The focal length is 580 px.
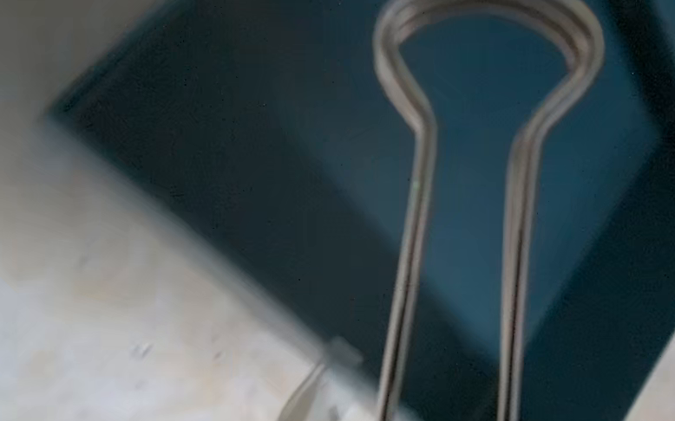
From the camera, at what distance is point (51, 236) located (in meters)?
0.163

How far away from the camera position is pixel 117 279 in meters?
0.170

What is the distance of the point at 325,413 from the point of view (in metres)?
0.201

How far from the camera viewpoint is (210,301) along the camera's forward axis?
18.2 centimetres

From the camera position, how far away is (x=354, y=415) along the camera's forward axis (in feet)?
0.686

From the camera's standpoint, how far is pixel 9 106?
0.158m

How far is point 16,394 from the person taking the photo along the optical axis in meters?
0.161

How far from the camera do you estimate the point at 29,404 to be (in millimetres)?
162

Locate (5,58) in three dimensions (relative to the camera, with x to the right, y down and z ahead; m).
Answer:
(-0.075, -0.032, 0.157)

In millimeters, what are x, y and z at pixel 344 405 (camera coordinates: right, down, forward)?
(3, 67, 206)

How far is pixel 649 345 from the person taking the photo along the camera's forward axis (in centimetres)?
20.4
